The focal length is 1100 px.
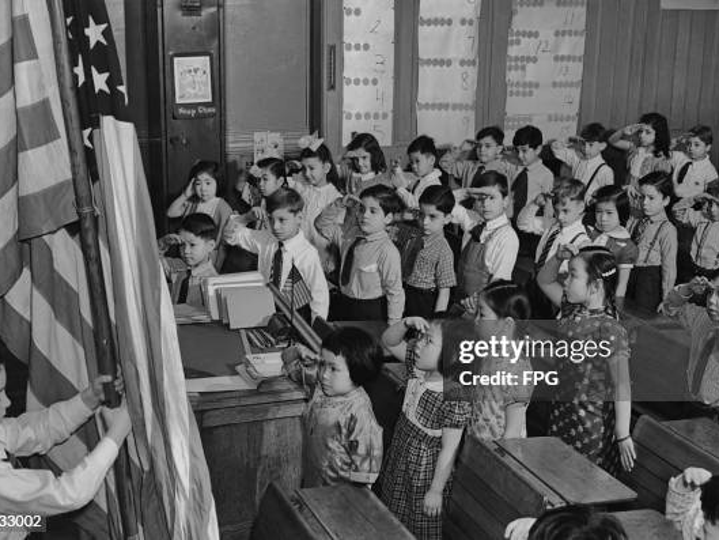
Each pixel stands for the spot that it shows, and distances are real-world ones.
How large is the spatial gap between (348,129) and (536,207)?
7.59 feet

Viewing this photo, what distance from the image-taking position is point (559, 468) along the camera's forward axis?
14.3ft

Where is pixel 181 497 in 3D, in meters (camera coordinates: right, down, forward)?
(-0.58, 0.74, 3.59)

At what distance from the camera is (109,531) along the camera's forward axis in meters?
4.23

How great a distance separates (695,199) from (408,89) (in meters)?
3.05

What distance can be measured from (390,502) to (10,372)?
2.57m

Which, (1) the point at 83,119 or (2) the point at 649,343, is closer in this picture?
(1) the point at 83,119

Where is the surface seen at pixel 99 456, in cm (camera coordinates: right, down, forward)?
(-84, 60, 356)

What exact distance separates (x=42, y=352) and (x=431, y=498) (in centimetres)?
168

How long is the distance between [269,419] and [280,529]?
1.02m

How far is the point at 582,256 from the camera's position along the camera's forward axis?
17.5ft

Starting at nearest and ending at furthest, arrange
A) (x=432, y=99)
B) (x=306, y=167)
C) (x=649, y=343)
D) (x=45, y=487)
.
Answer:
(x=45, y=487) < (x=649, y=343) < (x=306, y=167) < (x=432, y=99)

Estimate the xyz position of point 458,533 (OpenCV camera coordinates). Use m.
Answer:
(0.41, 1.10, 4.57)

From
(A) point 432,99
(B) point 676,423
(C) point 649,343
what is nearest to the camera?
(B) point 676,423

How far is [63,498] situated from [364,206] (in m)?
3.79

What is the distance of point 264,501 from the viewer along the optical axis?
13.4 ft

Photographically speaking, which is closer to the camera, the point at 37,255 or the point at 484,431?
the point at 37,255

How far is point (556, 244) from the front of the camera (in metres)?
7.11

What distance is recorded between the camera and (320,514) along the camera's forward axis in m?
3.98

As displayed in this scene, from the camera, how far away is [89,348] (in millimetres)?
3988

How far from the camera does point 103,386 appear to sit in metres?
3.71

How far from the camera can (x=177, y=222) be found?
28.2 ft

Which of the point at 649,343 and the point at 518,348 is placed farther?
the point at 649,343
